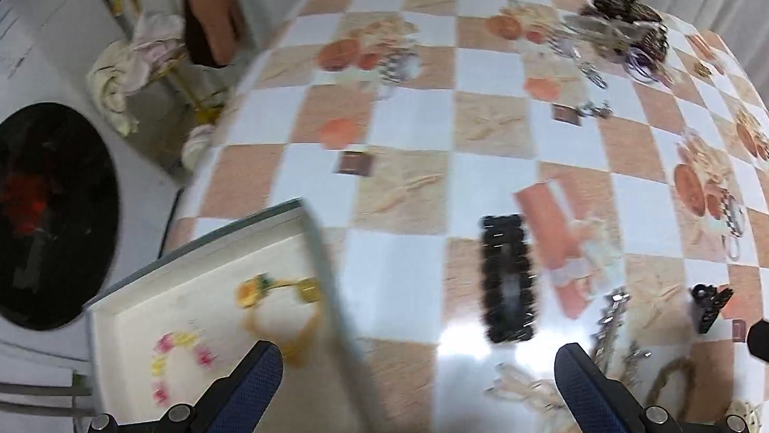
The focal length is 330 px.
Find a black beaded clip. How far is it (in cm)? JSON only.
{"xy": [506, 278], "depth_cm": 19.2}
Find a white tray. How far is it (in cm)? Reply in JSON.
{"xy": [287, 227], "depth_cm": 18.1}
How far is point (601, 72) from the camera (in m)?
0.257
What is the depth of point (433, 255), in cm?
19.9
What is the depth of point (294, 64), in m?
0.261
